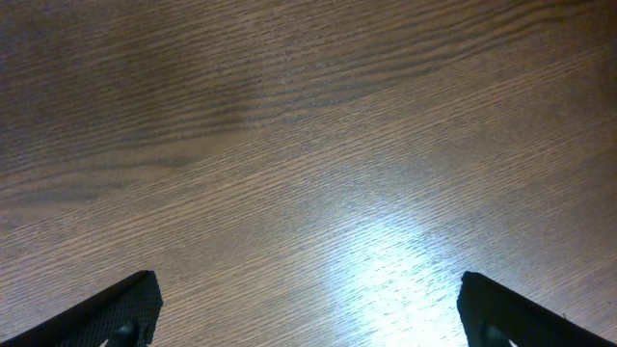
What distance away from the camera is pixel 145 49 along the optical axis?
169 mm

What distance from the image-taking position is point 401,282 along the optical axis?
0.211 meters

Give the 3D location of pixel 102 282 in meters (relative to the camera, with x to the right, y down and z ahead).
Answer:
(-0.115, 0.063, 0.176)

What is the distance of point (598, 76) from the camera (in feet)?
0.748

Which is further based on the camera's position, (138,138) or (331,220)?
(331,220)

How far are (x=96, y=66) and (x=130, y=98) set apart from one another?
23 mm

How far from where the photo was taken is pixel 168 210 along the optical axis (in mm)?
179

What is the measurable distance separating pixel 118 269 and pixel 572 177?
315 millimetres

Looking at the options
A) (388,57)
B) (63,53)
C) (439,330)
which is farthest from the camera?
(439,330)

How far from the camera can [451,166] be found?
0.211m

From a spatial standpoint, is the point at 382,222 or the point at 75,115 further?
the point at 382,222

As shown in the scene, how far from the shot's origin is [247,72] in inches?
7.11

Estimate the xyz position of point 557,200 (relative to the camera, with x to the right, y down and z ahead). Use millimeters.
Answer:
(188, 21, 231)

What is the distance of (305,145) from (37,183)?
147 millimetres

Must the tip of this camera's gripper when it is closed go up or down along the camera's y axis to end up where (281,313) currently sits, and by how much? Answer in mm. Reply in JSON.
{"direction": "down", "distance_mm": 55}

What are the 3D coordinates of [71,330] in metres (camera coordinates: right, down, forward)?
(-0.046, 0.031, 0.062)

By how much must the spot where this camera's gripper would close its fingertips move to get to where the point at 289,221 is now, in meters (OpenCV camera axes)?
(-0.010, -0.005, 0.098)

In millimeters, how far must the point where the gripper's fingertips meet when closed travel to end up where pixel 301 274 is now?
107

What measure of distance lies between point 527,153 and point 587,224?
0.080m

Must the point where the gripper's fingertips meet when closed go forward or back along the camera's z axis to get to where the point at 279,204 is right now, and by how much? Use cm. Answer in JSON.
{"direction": "forward", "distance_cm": 9.6}

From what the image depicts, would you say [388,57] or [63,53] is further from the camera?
[388,57]

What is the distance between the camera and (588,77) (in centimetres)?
22.6

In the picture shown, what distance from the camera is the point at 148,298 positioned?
89mm

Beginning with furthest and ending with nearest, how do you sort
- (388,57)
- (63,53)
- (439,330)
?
(439,330) > (388,57) > (63,53)

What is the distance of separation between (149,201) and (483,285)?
16.6cm

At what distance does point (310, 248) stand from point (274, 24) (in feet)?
0.447

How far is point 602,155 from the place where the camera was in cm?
23.5
